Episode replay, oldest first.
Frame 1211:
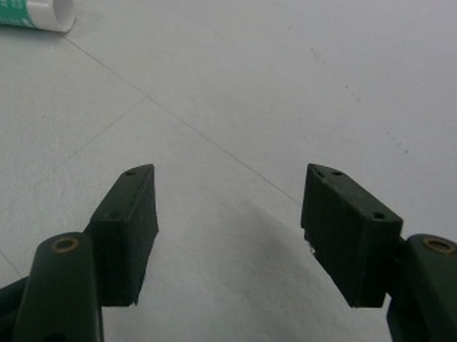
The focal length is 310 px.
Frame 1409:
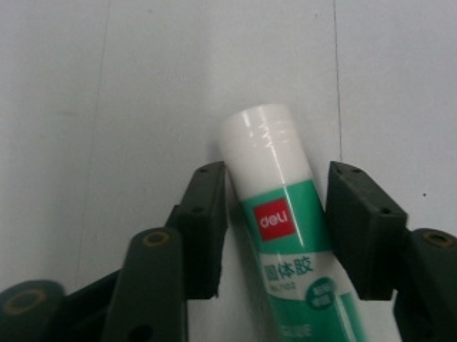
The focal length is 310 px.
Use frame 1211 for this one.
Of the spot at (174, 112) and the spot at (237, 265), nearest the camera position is the spot at (237, 265).
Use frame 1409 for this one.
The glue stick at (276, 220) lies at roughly 8.8 centimeters from the camera.
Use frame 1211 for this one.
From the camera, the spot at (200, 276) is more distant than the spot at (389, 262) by 4.3 centimeters.
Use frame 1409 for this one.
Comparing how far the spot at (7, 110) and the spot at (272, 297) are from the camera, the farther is the spot at (7, 110).
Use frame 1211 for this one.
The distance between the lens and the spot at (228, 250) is 12.1 centimeters.
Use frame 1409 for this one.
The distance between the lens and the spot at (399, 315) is 6.7 centimeters.
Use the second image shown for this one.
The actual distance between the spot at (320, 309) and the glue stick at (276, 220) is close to 2.8 centimeters.
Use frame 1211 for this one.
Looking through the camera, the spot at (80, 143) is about 13.9 centimeters away.
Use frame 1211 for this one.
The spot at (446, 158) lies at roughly 15.2 centimeters from the camera.
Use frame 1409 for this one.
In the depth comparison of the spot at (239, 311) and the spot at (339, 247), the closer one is the spot at (339, 247).
